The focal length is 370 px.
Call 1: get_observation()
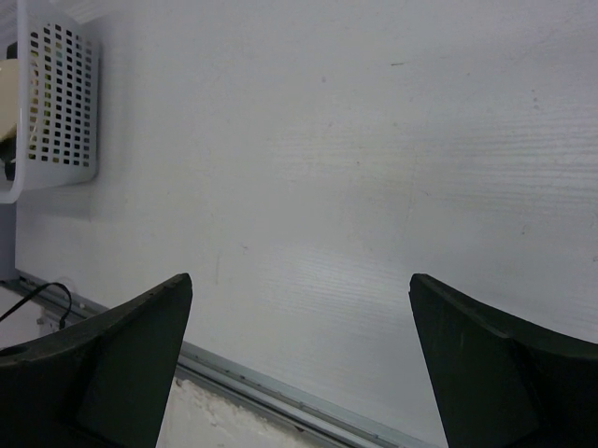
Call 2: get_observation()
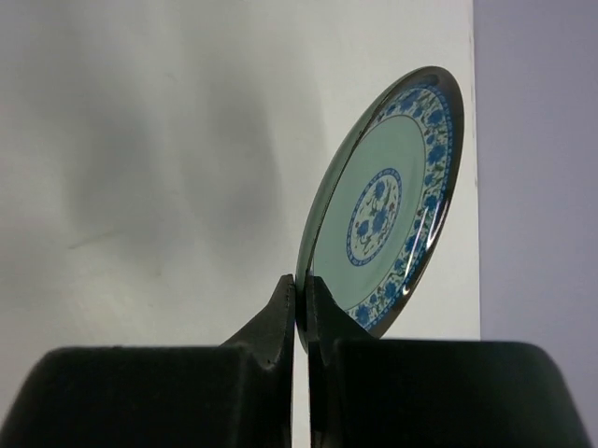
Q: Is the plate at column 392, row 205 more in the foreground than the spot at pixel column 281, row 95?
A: Yep.
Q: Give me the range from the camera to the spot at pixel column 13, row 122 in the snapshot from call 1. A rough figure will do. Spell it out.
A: Fifty centimetres.
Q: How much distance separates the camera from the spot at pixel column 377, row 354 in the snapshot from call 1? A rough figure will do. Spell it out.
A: Twenty-eight centimetres.
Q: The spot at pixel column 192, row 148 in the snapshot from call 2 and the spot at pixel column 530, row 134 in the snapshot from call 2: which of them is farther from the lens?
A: The spot at pixel column 530, row 134 in the snapshot from call 2.
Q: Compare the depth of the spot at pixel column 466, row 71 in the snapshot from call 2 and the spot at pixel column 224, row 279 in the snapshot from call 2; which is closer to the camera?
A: The spot at pixel column 224, row 279 in the snapshot from call 2.
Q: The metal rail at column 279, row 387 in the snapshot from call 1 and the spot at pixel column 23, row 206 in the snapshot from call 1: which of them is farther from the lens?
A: The spot at pixel column 23, row 206 in the snapshot from call 1.
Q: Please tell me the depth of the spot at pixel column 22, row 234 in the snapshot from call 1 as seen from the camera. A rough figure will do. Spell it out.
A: Sixty-five centimetres.
